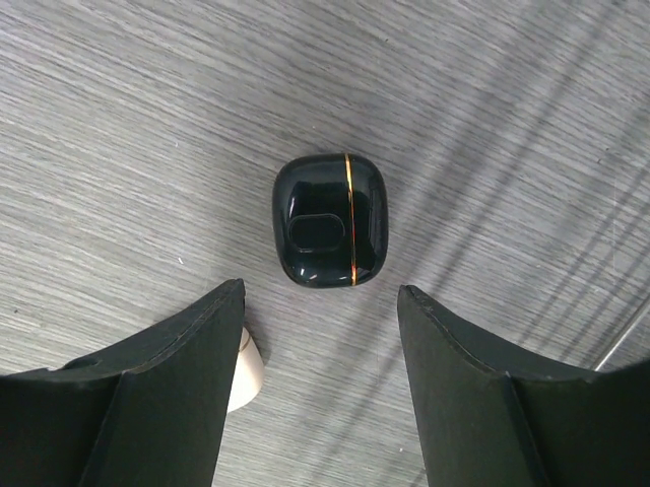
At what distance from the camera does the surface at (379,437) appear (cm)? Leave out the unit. 21.2
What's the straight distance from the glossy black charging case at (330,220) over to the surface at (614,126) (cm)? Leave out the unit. 12.6
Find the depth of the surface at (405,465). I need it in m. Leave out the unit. 0.219
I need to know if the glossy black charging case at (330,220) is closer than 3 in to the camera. no
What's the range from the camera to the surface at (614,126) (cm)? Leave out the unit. 16.3
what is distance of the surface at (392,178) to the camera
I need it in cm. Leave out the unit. 16.5
